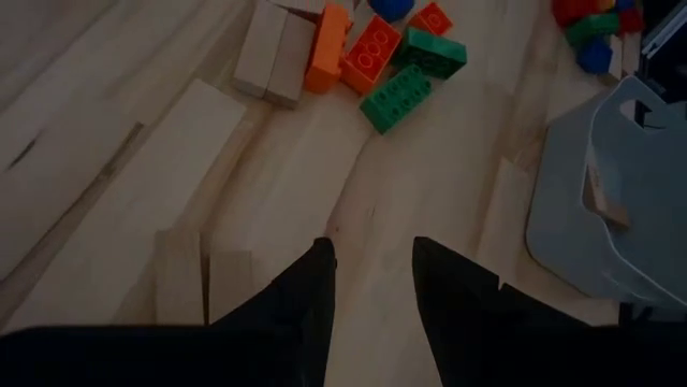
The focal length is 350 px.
Q1. For my lab report, what is the width of the green brick at column 397, row 97 in inches?
A1. 1.3 inches

Q2. Compared to 0.39 inches, is the tan wooden block at column 284, row 87 wider?
A2. Yes

Q3. Estimate how far from the lens the green brick at column 397, row 97 is. (in inches)
A3. 11.8 inches

